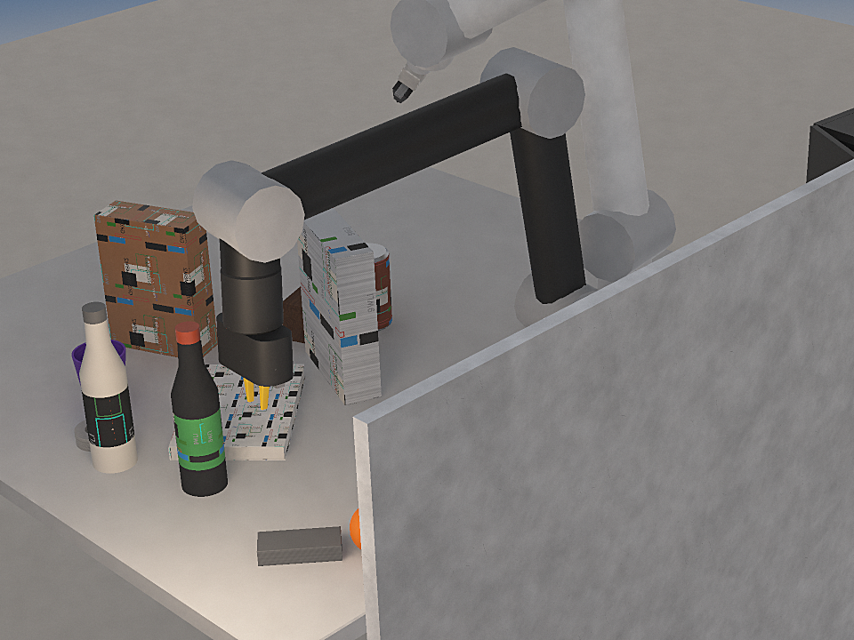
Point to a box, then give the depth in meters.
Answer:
(340, 307), 2.308 meters

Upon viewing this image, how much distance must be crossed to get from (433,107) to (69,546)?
197.8cm

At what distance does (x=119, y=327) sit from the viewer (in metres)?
2.543

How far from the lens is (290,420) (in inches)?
90.79

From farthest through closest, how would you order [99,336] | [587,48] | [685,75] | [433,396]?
[685,75], [587,48], [99,336], [433,396]

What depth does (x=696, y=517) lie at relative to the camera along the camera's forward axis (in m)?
2.057

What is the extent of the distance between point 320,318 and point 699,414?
63.7 centimetres

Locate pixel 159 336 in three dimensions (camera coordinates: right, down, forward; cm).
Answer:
(-39.6, 2.4, 251.8)

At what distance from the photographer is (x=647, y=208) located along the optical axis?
7.957 ft

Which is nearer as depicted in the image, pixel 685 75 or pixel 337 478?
pixel 337 478

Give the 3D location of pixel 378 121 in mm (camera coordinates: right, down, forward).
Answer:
(-172, -705, 6018)

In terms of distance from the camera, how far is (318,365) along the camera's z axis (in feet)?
8.109

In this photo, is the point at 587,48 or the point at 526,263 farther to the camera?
the point at 526,263

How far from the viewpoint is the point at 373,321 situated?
92.00 inches

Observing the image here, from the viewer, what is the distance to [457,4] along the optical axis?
7.832ft

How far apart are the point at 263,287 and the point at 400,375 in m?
0.493

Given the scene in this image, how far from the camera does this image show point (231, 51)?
678.4 cm

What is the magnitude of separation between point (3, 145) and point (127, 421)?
3.942m
